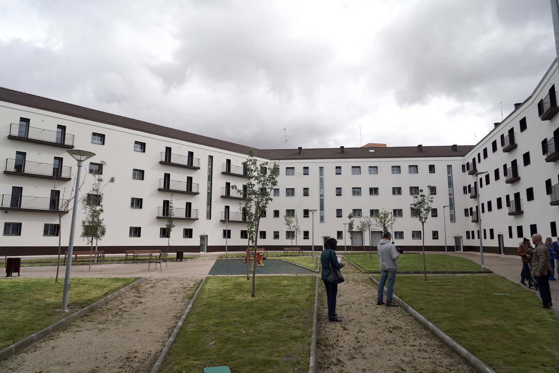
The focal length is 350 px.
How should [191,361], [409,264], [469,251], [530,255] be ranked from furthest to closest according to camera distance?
1. [469,251]
2. [409,264]
3. [530,255]
4. [191,361]

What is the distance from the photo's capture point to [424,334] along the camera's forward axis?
7.59 metres

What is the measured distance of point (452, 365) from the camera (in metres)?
5.90

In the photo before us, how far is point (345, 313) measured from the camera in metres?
9.49

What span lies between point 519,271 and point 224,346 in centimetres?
1804

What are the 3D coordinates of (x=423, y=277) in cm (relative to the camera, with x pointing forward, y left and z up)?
(1515, -614, -389)

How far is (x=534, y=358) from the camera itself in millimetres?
5727

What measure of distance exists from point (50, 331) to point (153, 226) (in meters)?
34.6

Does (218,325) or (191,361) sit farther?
(218,325)

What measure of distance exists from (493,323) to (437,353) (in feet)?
7.17

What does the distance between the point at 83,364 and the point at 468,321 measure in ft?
25.7

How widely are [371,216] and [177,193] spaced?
26.9 meters

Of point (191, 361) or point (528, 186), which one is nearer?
point (191, 361)

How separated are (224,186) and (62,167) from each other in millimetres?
19524

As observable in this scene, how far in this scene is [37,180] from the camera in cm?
3338

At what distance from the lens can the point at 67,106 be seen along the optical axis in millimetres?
37812

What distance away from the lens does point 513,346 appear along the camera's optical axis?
6270 millimetres

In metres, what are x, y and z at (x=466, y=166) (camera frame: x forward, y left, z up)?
(49.78, -26.35, 2.85)

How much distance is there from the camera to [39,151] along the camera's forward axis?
33.8 meters

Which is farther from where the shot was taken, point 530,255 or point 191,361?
point 530,255

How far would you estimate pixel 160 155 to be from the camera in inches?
1666

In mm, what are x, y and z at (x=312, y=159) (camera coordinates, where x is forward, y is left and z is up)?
(53031, -4916, 4079)

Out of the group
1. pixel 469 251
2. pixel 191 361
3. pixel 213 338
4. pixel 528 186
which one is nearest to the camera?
pixel 191 361
